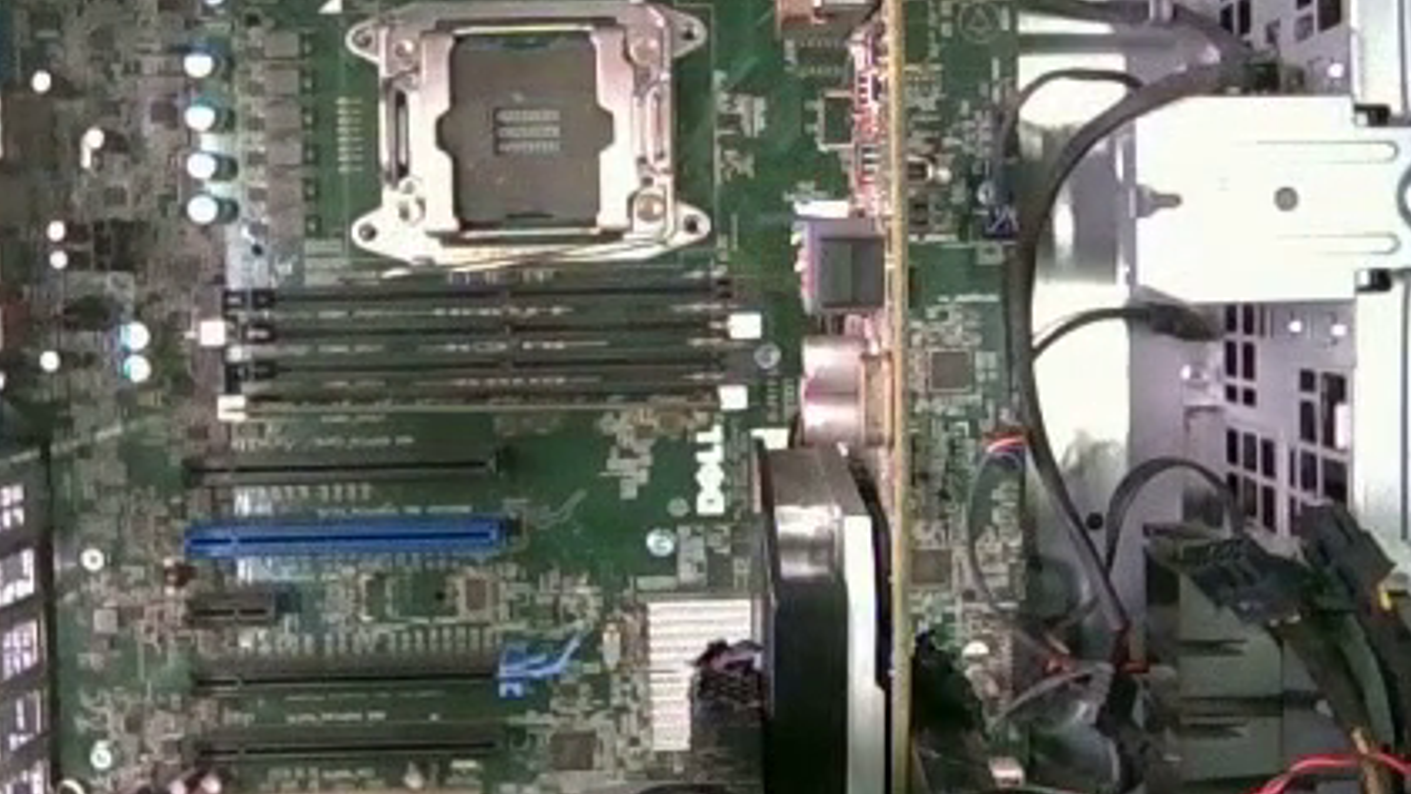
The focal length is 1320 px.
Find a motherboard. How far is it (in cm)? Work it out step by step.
Position in the image: (434, 249)
Edge pixels: (13, 380), (1001, 348)
Size in pixels = √((1001 − 13)² + (380 − 348)²) = 989 px
Actual size ≈ 28.6 cm
Distance = focal length × actual size ÷ size in pixels = 1320 × 28.6 ÷ 989 = 38.2 cm
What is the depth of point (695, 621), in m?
0.39
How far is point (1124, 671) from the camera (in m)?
0.36
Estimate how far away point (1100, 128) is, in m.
0.33
